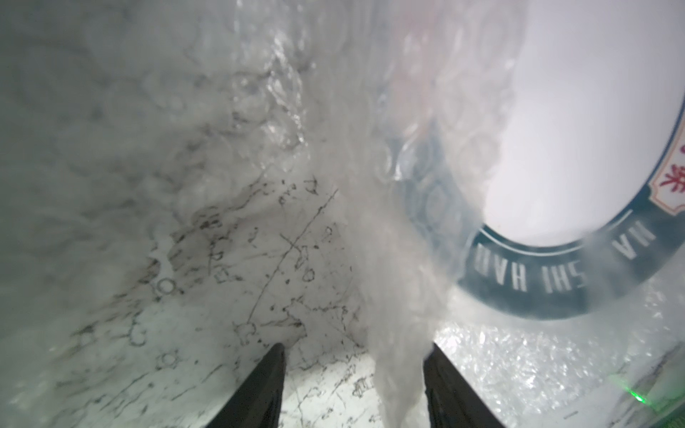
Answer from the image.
Relative to the camera, is pixel (313,291) nearer than pixel (114,104)? (yes/no)
No
Tell me how far it is between pixel (154,15) and the lettered plate near (556,148). Use millimetres.
135 millimetres
Pixel (154,15) and pixel (116,414): which of them is farther from the lens?
Pixel (116,414)
Estimate the distance between the camera and the lettered plate near (556,148). Use millimetres.
90 millimetres
Find the depth of pixel (300,330). Use millimetres.
93 millimetres
Say whether pixel (77,246) is located less than 200 millimetres from the camera that shot this. (yes/no)
Yes
How far is pixel (77,246) from pixel (116,414), in millimetres?
58 millimetres
How far from pixel (493,378) is pixel (313,291), in millimetres?
104 millimetres
